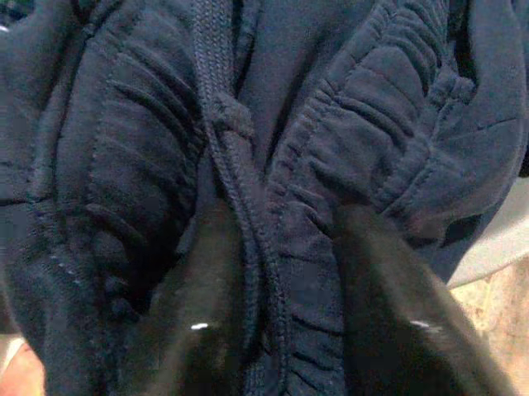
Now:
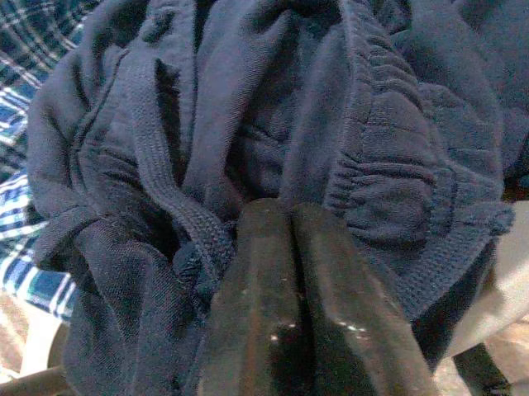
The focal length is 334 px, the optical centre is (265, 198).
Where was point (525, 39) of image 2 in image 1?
out of view
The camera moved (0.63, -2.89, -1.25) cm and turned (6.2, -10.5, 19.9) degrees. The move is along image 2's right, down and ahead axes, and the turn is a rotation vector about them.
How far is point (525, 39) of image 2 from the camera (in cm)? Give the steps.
In image 1: out of view, so can't triangulate
Depth ≈ 12.9 cm
